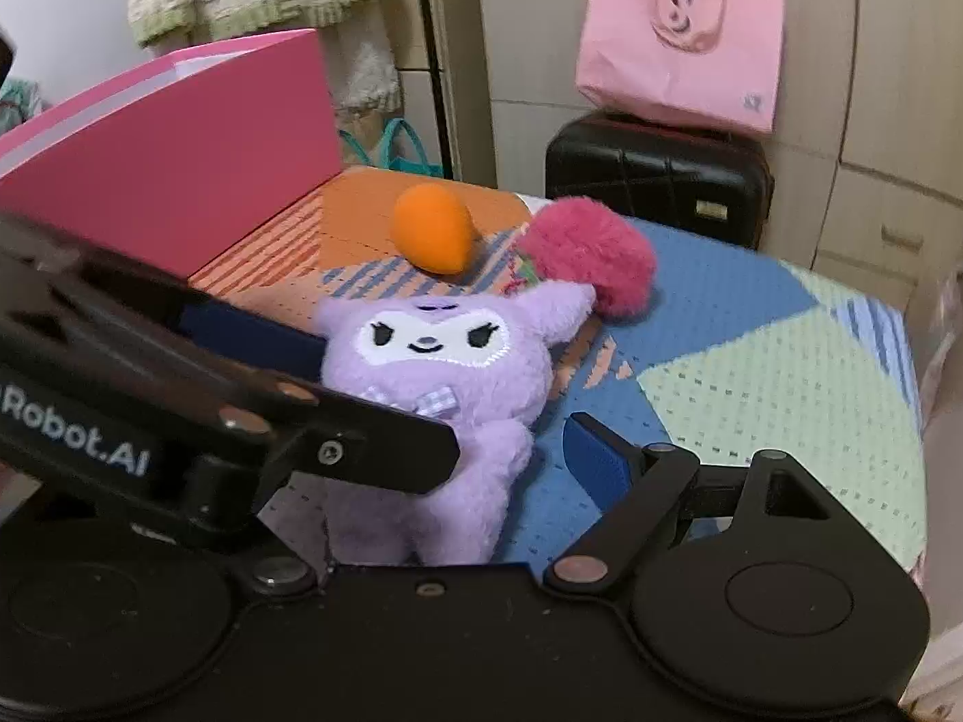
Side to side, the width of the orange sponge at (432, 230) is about 4 cm.
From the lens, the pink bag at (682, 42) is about 61 cm away.
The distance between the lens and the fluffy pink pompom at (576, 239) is 18 cm.
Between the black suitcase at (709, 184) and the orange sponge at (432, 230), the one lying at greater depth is the black suitcase.
